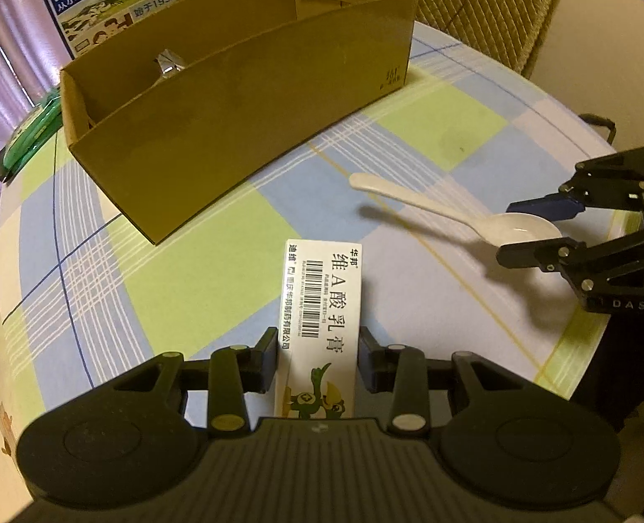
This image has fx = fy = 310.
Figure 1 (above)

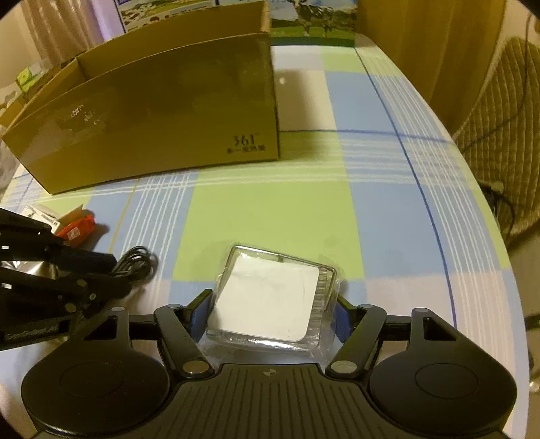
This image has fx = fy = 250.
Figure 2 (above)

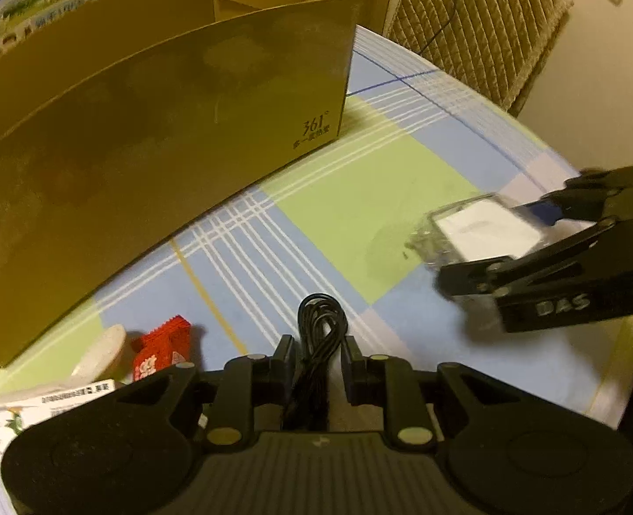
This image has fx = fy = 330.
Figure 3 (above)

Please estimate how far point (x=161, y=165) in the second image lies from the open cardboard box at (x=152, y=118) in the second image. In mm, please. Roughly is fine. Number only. 62
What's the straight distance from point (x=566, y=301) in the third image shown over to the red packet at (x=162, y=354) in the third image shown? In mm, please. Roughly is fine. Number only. 175
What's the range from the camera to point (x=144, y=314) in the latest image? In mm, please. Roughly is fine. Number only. 180
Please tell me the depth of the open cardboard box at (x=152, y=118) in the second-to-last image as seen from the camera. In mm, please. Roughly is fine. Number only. 186
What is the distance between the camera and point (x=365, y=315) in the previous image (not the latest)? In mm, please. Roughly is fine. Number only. 89
